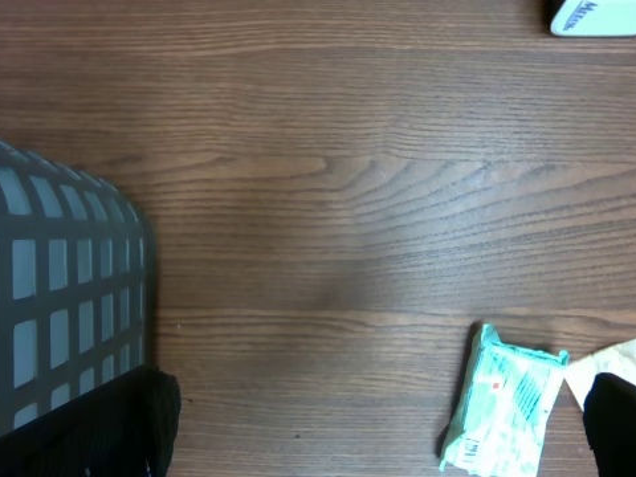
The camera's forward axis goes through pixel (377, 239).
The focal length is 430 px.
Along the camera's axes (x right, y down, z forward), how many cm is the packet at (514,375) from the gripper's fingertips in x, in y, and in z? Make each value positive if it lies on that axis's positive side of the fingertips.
(10.5, 6.9, 22.9)

